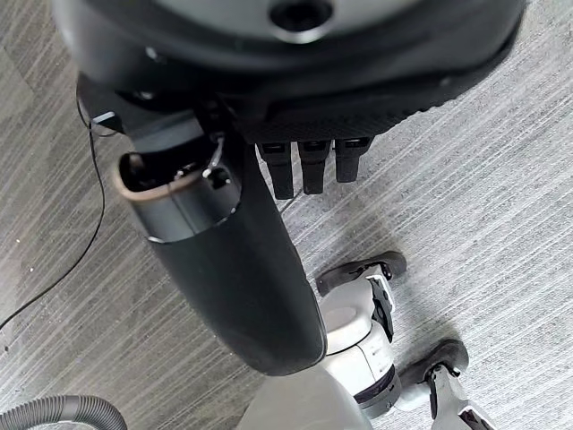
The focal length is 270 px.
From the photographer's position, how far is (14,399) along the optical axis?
98.8 centimetres

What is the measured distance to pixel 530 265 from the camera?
1.711 feet

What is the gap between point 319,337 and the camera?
10.9 centimetres

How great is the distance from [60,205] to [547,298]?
1192 millimetres

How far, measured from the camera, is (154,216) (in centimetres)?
6.8

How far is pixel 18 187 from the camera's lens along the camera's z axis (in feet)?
2.639

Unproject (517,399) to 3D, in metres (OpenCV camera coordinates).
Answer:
(0.476, 0.363, 0.546)

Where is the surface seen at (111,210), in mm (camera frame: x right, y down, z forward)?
(-472, -36, 735)

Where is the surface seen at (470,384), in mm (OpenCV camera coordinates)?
(389, 340, 566)

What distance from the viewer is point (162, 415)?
0.784m

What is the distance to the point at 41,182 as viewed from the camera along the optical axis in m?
0.777

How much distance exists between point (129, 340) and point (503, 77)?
3.573 ft

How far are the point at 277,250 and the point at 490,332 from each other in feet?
2.160

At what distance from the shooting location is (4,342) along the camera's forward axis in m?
0.951

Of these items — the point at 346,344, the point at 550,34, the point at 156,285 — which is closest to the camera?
the point at 346,344

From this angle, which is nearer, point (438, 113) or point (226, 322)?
point (226, 322)

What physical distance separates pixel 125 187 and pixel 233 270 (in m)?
0.035

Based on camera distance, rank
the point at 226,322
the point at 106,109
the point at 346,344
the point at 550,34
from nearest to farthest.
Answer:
1. the point at 106,109
2. the point at 226,322
3. the point at 346,344
4. the point at 550,34

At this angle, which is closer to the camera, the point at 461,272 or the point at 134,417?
the point at 461,272

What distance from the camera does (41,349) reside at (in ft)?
2.947

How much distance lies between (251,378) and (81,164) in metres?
0.723

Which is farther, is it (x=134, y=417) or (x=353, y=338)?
(x=134, y=417)

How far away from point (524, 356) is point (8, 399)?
65.14 inches
